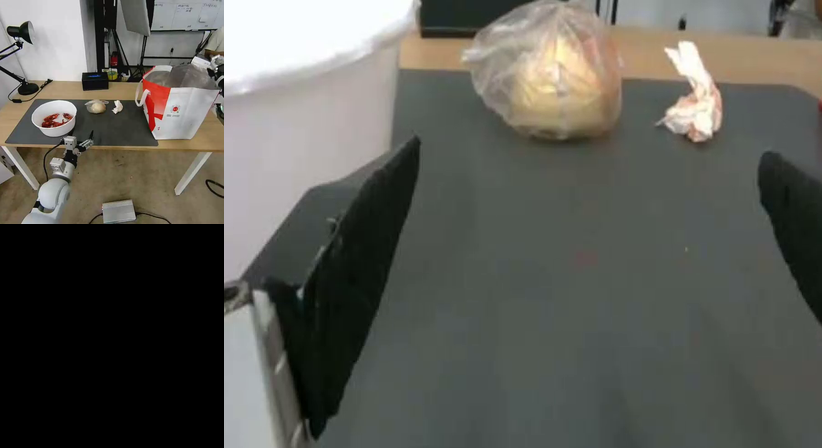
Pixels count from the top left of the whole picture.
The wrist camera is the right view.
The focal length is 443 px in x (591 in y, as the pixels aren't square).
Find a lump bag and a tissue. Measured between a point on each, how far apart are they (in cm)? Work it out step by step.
Lump bag: at (544, 71), depth ≈ 32.1 cm
Tissue: at (693, 106), depth ≈ 37.7 cm
Gap in the image plane ≈ 12.6 cm
Depth gap = 37.7 - 32.1 = 5.6 cm
Total distance = √(gap in the image plane² + depth gap²) = √(12.6² + 5.6²) = 13.8 cm
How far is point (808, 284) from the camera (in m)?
0.10
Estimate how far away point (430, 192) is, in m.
0.28
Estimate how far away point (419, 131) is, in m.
0.35
